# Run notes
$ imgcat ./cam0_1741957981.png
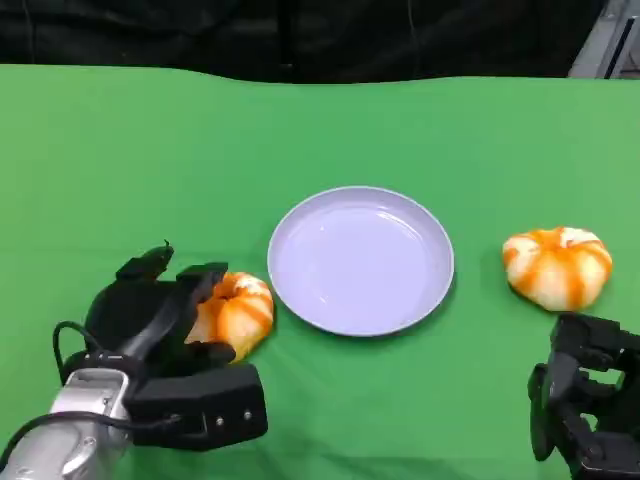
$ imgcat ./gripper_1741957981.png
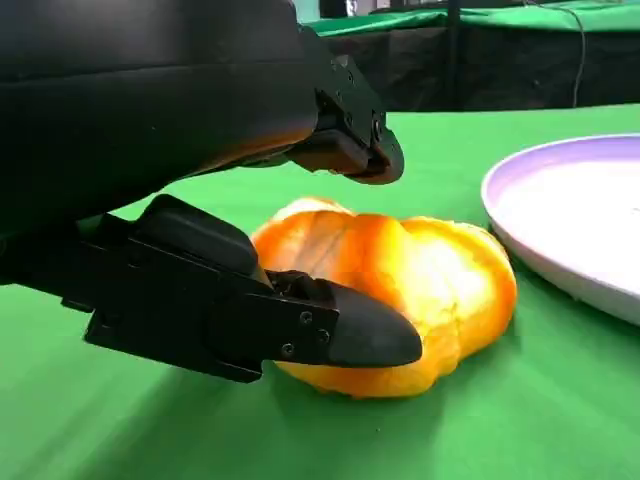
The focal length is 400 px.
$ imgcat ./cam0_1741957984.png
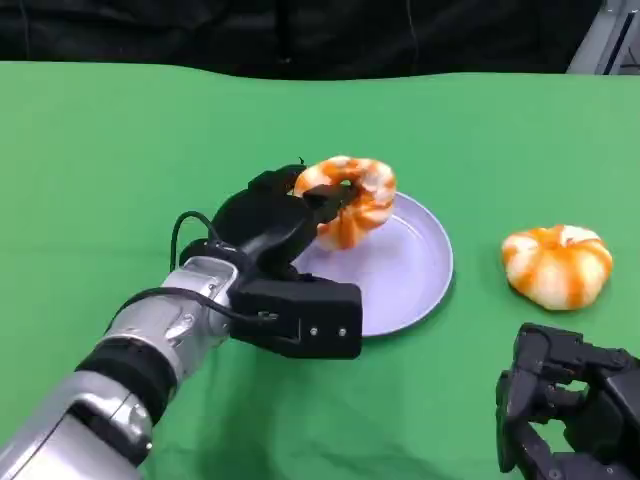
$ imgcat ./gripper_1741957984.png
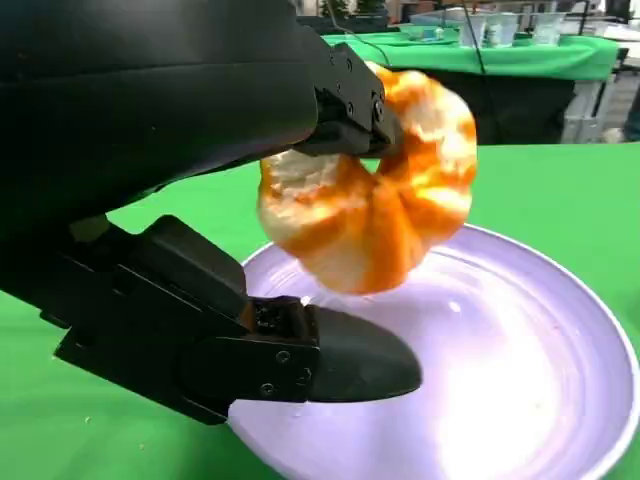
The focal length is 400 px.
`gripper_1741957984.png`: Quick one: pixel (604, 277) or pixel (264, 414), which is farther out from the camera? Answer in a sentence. Pixel (604, 277) is farther.
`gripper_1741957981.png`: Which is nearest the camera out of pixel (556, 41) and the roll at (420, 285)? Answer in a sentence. The roll at (420, 285) is the nearer one.
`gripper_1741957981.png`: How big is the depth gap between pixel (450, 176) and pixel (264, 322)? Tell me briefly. Estimated 21.1cm.
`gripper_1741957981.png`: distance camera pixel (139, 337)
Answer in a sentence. That's 7.9cm.
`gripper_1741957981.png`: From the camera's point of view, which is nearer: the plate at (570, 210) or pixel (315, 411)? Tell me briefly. Pixel (315, 411), by the look of it.
